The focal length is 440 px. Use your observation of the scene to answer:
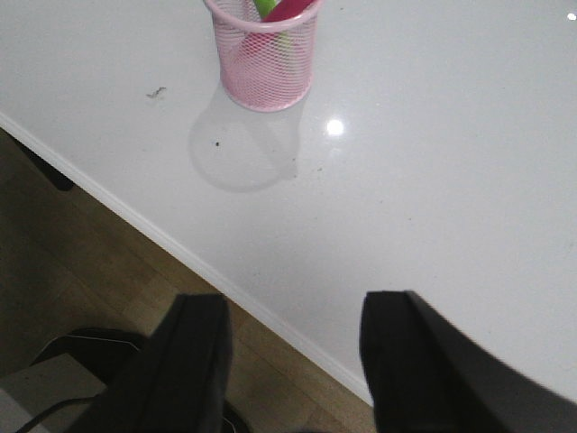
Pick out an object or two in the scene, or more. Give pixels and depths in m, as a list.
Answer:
- holder (266, 56): 0.322 m

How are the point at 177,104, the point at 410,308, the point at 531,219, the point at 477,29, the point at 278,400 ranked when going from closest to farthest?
the point at 410,308 → the point at 531,219 → the point at 177,104 → the point at 477,29 → the point at 278,400

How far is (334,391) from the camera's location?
3.349ft

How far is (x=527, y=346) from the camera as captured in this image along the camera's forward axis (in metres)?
0.315

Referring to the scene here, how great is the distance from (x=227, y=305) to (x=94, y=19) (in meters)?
0.408

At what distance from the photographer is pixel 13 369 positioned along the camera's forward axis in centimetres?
103.6

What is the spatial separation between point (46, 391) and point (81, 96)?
21.44 inches

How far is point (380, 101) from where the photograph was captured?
15.42 inches

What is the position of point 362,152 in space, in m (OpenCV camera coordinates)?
(0.065, -0.045, 0.372)

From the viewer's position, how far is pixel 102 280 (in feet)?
3.661

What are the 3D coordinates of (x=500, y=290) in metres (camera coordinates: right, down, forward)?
(0.159, 0.062, 0.331)

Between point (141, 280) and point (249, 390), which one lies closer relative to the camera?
point (249, 390)

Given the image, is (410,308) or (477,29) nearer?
(410,308)

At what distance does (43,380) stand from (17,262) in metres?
0.504

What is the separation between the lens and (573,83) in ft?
1.320

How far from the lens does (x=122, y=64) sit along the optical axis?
0.401 m

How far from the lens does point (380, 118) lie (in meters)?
0.385
